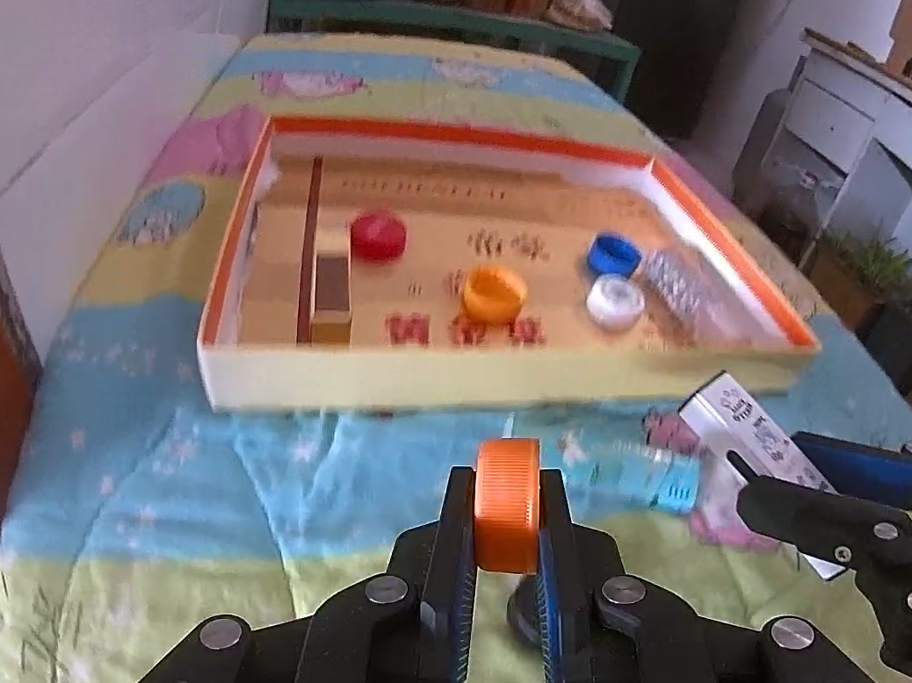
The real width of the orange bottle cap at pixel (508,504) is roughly 13 mm.
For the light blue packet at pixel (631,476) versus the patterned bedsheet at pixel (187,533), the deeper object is the light blue packet.
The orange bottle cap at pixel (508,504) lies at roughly 103 mm from the camera.
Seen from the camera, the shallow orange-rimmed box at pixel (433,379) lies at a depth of 203 mm.
